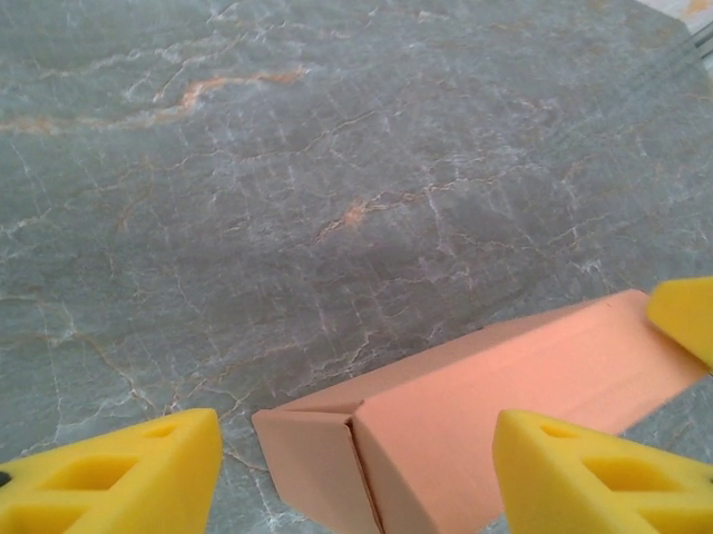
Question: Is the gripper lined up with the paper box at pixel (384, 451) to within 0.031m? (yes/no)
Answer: Yes.

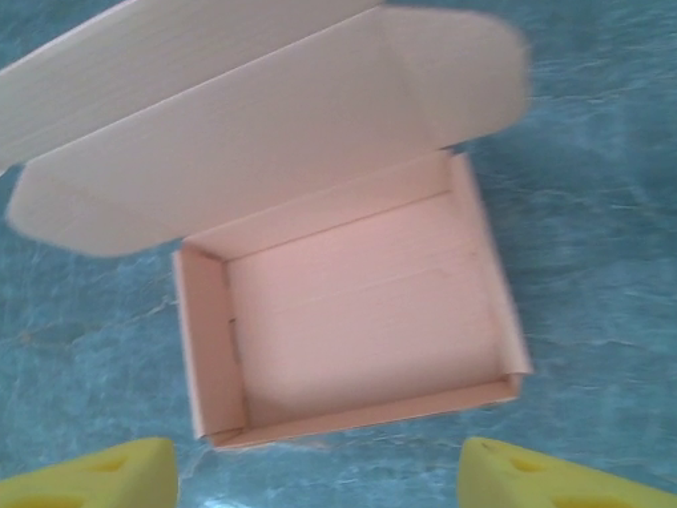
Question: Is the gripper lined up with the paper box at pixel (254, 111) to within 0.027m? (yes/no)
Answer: No.

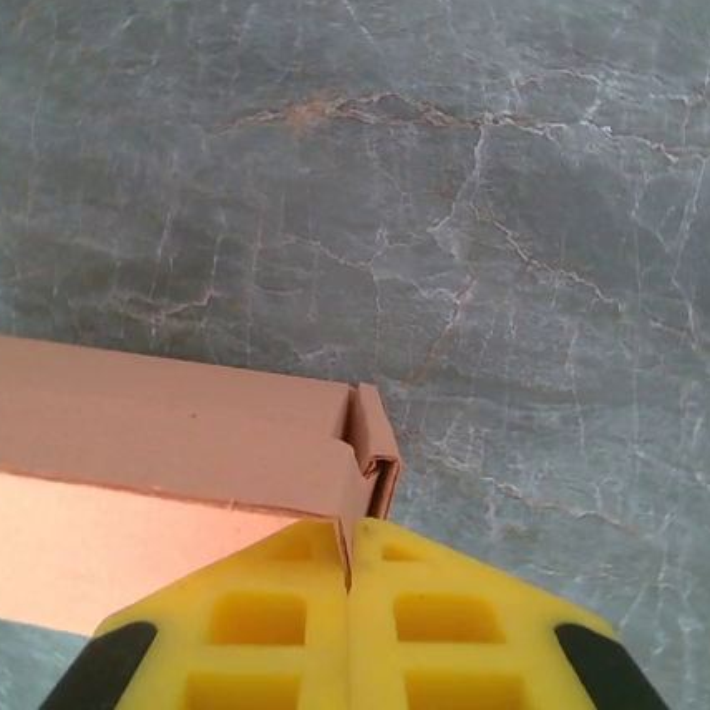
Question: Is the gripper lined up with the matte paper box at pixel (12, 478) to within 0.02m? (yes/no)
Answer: No.

